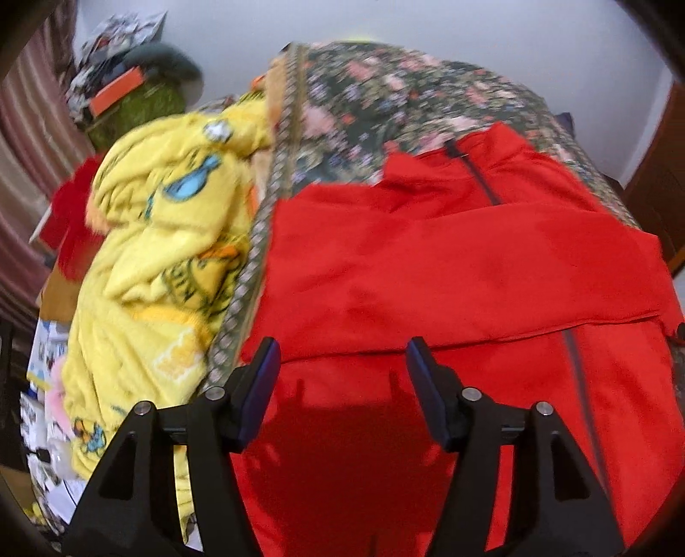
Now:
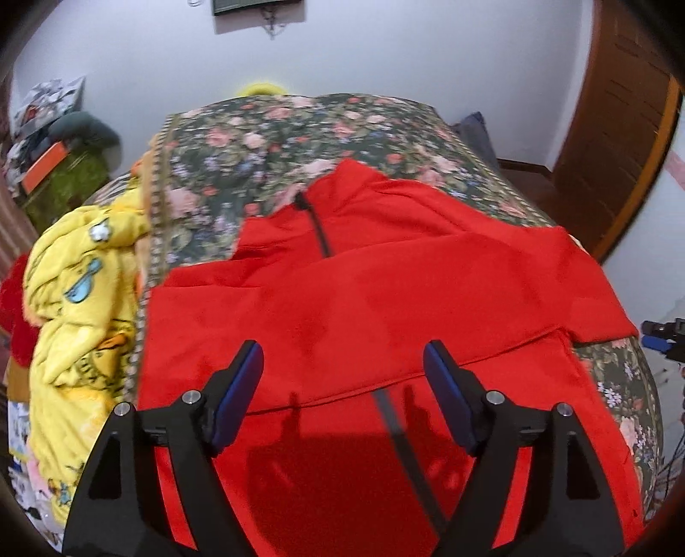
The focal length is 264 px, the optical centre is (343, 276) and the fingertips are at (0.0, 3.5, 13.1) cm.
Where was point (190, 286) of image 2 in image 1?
[333, 205]
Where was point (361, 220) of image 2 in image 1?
[518, 180]
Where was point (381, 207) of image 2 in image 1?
[540, 172]
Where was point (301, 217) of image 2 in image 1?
[456, 164]
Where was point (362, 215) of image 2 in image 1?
[518, 175]
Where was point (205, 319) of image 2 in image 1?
[352, 243]
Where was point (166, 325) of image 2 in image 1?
[298, 242]
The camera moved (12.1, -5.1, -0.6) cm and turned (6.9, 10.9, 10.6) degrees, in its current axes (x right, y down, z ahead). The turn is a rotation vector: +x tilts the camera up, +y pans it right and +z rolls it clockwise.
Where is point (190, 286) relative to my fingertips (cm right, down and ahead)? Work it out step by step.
Same point in image 1: (333, 205)
Lens distortion: too large to triangulate
Estimated depth ≈ 30.2 cm
Right of the camera ≈ -19.8 cm
Down from the camera ≈ 1.4 cm
From the fingertips = (right, down, depth) - fingertips = (-19.8, 1.4, 30.2) - (0.0, 3.5, 13.1) = (-19.8, -2.1, 17.1) cm
Between the fingers? no
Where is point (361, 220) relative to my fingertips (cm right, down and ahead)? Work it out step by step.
Same point in image 1: (518, 180)
Lens distortion: too large to triangulate
Estimated depth ≈ 30.8 cm
Right of the camera = (x - centre x) × depth / focal length = (361 - 343) × 30.8 / 264 = 2.1 cm
Down from the camera = (y - centre y) × depth / focal length = (220 - 276) × 30.8 / 264 = -6.5 cm
From the fingertips = (right, down, depth) - fingertips = (2.1, -6.5, 30.8) - (0.0, 3.5, 13.1) = (2.1, -10.0, 17.7) cm
Between the fingers? no
